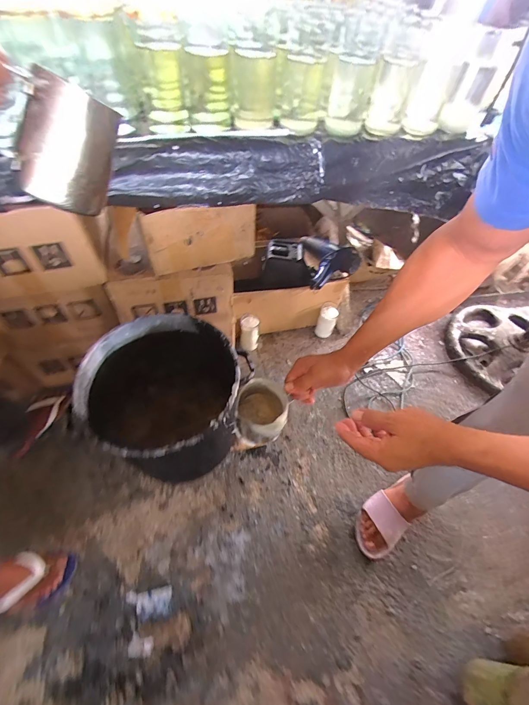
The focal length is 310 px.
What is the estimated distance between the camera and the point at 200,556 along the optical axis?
765mm

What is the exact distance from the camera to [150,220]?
625 mm

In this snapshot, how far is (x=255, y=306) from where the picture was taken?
1027mm

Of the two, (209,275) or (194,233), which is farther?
(209,275)

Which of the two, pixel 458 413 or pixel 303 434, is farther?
pixel 458 413

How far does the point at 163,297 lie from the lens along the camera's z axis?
80.0cm

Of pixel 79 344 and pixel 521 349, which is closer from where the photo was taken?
pixel 79 344

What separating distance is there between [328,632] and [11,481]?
0.865 meters

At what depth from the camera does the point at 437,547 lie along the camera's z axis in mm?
798

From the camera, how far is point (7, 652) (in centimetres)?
65.2

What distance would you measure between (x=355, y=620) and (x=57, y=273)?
3.375ft

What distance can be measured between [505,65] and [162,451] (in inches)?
54.79

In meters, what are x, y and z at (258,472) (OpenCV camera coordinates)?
(-0.018, 0.339, 0.884)

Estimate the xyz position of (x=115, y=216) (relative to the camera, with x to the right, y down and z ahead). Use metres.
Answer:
(-0.346, -0.316, 0.723)

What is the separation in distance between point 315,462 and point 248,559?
304 mm

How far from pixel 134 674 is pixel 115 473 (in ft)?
1.399

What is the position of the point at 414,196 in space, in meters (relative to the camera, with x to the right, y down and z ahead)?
(0.313, -0.324, 0.649)

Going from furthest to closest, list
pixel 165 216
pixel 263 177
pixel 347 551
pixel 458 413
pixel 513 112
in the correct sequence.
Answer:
pixel 458 413 → pixel 347 551 → pixel 165 216 → pixel 263 177 → pixel 513 112

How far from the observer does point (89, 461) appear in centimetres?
83.1

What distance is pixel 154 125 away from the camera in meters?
0.504

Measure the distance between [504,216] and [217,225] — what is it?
0.559 metres

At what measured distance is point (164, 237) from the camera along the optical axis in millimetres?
677

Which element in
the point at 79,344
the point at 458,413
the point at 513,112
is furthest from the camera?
the point at 458,413
